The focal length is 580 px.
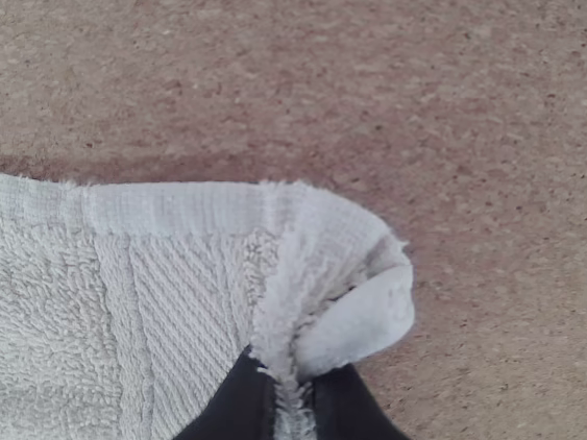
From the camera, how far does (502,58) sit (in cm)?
8.4

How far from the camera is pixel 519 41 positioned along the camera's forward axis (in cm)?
8.3

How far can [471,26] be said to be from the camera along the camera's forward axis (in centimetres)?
8.3

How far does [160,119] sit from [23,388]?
7.2 centimetres

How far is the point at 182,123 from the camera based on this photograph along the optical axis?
9.1cm

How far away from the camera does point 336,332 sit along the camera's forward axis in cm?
9.6

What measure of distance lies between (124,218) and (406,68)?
0.176ft

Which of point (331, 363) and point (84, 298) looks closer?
point (331, 363)

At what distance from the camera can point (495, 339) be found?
0.098 meters

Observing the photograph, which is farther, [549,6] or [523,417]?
[523,417]

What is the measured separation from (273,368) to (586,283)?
0.060 metres

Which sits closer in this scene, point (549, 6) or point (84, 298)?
point (549, 6)

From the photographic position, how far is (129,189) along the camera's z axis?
0.094m

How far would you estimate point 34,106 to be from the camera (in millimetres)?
92

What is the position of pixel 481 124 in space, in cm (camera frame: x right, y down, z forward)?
(3.0, -1.5, 8.7)

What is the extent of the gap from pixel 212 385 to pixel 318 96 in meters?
0.057

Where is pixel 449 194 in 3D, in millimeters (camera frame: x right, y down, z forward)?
(25, -4, 91)

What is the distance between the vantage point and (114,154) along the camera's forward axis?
9.3 centimetres

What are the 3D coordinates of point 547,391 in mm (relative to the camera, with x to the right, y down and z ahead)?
(52, 35, 102)

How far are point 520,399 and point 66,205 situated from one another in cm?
9.5

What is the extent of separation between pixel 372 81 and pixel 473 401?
0.064 m
